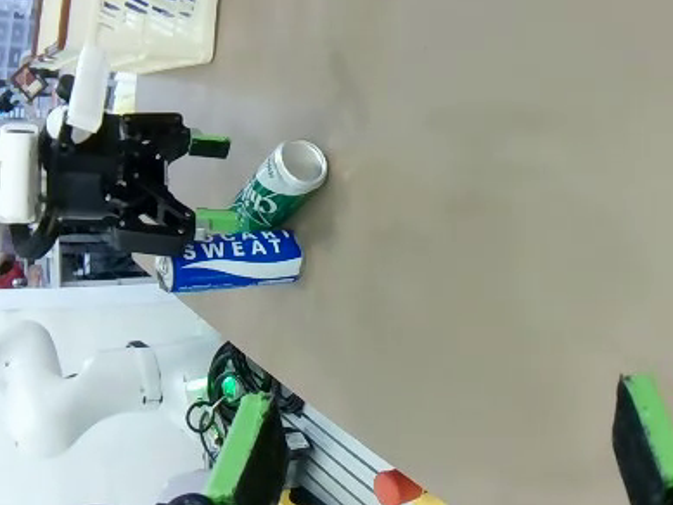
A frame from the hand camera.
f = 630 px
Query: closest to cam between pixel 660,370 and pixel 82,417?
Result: pixel 660,370
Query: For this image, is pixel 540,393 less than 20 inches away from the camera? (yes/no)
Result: yes
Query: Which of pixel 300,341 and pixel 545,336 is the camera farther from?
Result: pixel 300,341
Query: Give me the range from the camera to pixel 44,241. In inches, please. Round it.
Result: 18 inches
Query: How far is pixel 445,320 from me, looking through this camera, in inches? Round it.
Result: 16 inches
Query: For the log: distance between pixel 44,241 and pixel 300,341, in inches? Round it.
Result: 10 inches
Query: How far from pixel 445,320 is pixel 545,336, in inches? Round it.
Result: 3 inches
